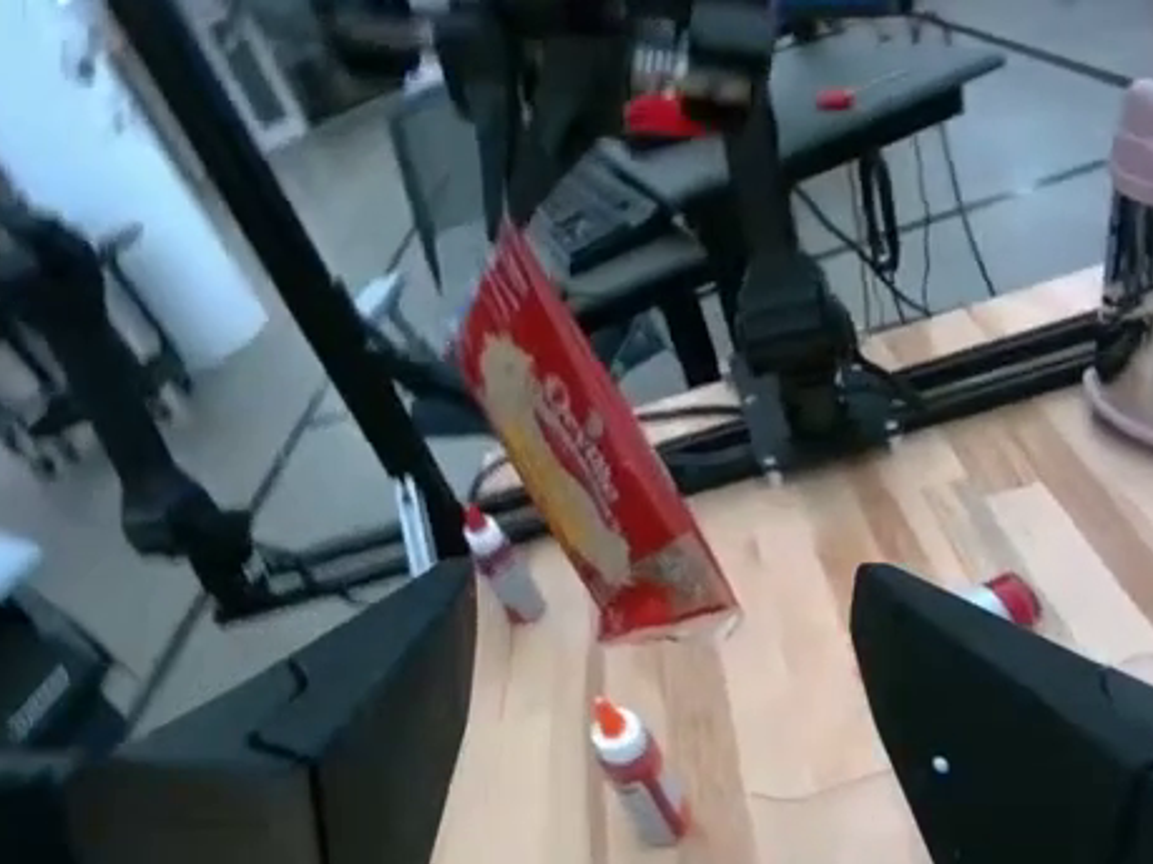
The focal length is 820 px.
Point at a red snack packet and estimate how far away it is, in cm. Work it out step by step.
Pixel: (586, 465)
Opposite edges: (488, 270), (675, 634)
Size in pixels = sqrt((675 - 488)**2 + (634 - 270)**2) = 409 px
Physical size ~ 15.8 cm
Distance = focal length * physical size / size in pixels = 820 * 15.8 / 409 = 31.7 cm
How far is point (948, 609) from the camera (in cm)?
8.7
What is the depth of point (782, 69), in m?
1.327
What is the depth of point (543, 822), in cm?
53.7
